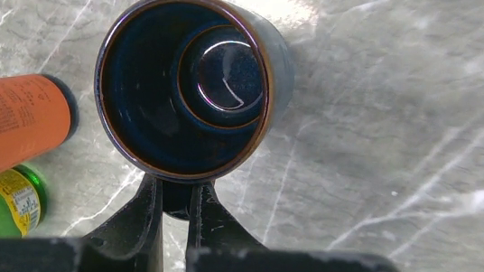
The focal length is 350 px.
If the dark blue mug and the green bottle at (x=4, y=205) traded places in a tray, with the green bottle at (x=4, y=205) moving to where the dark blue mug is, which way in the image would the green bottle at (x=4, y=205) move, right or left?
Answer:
Right.
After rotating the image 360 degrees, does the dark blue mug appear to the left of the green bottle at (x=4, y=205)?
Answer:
No.
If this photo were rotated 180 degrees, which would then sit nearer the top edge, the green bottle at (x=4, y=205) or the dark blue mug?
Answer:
The green bottle.
